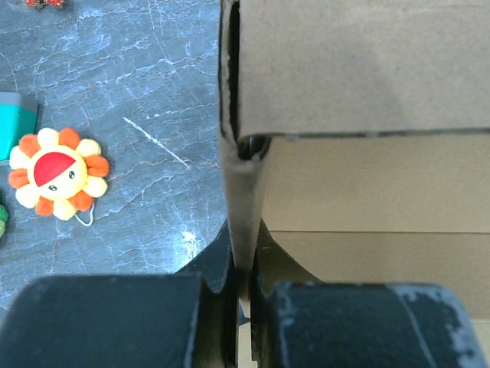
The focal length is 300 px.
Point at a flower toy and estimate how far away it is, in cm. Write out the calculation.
Position in the image: (60, 168)
Opposite edges: (12, 170), (105, 176)
Apparent size = √((105 - 12)² + (176 - 170)²) = 93 px
Physical size ≈ 6.3 cm
Depth = focal length × physical size / apparent size = 300 × 6.3 / 93 = 20.3 cm
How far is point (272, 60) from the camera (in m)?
0.054
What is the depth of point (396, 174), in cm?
18.8
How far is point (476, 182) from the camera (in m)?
0.195
